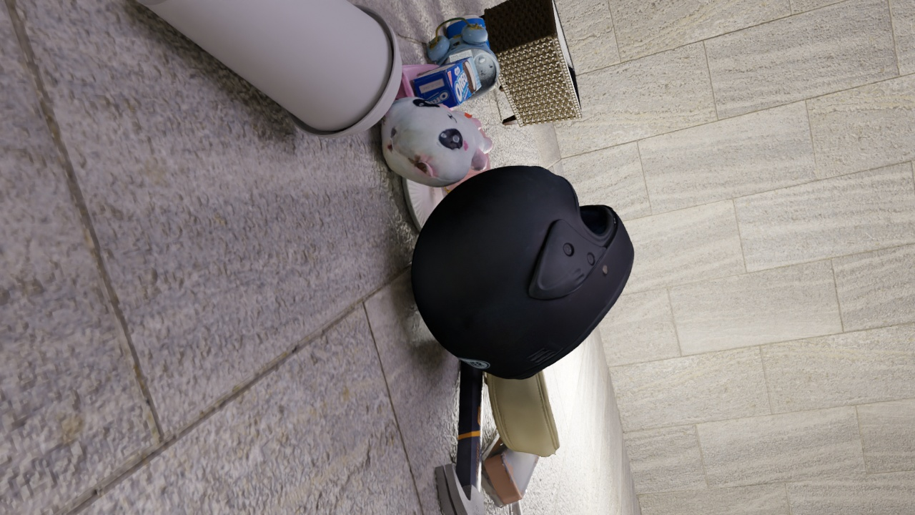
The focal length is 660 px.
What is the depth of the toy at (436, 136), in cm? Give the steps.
Endpoints: (381, 143), (492, 143)
Real size ≈ 15.1 cm
Apparent size = 492 - 381 = 111 px
Depth = focal length * real size / apparent size = 660 * 15.1 / 111 = 89.8 cm
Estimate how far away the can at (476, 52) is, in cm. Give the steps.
Endpoints: (457, 20), (481, 95)
Real size ≈ 16.2 cm
Apparent size = sqrt((481 - 457)^2 + (95 - 20)^2) = 79 px
Depth = focal length * real size / apparent size = 660 * 16.2 / 79 = 135.3 cm
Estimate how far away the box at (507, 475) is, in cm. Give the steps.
Endpoints: (526, 453), (497, 506)
Real size ≈ 9.6 cm
Apparent size = sqrt((526 - 497)^2 + (506 - 453)^2) = 60 px
Depth = focal length * real size / apparent size = 660 * 9.6 / 60 = 105.6 cm
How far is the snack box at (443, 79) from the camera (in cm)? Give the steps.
Endpoints: (416, 95), (477, 73)
Real size ≈ 10.3 cm
Apparent size = sqrt((477 - 416)^2 + (95 - 73)^2) = 65 px
Depth = focal length * real size / apparent size = 660 * 10.3 / 65 = 104.6 cm
